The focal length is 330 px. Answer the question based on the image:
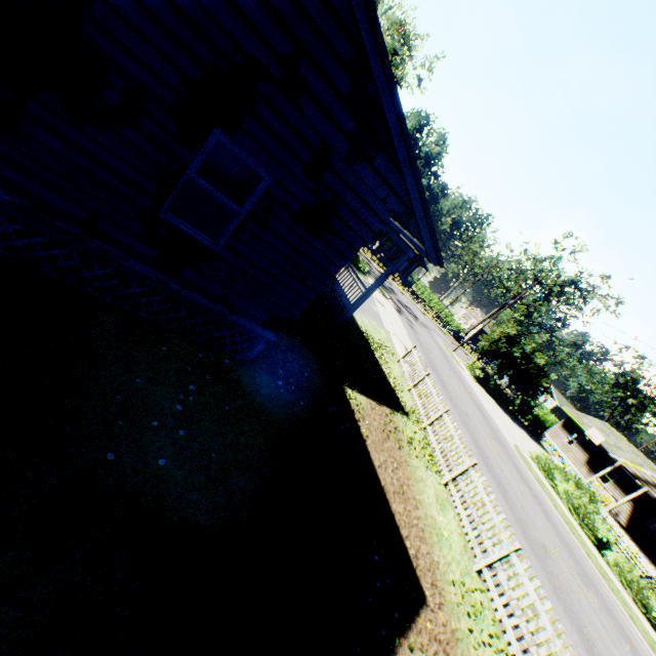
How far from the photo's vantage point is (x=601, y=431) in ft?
119

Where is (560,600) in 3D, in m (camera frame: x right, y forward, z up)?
(7.45, 10.53, -8.74)

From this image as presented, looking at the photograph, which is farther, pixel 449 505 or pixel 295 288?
pixel 449 505

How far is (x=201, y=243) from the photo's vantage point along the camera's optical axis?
218 inches

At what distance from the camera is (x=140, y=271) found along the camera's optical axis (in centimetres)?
544

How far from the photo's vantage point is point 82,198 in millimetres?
4707

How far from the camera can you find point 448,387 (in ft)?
71.9

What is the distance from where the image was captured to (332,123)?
16.2 feet

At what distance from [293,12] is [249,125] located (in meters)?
1.38

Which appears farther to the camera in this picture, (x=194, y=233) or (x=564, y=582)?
(x=564, y=582)

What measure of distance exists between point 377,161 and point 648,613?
81.6 ft

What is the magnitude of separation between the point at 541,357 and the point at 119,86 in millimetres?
42738

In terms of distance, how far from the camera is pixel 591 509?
2034 cm

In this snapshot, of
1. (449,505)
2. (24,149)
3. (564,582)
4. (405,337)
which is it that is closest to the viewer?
(24,149)

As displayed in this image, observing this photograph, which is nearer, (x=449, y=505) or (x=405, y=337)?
(x=449, y=505)

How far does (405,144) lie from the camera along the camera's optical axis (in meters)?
4.82

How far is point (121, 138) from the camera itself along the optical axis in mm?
4414

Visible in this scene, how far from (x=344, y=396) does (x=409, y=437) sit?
3010mm

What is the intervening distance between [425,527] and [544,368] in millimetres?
35021

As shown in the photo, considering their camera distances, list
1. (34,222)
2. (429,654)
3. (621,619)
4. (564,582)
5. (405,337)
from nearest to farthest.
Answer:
1. (34,222)
2. (429,654)
3. (564,582)
4. (621,619)
5. (405,337)

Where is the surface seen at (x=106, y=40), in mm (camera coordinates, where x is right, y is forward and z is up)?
(-2589, 3826, 3354)

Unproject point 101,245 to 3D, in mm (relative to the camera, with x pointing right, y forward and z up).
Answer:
(-3491, 5066, 1275)

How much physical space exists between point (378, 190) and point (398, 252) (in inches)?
2369
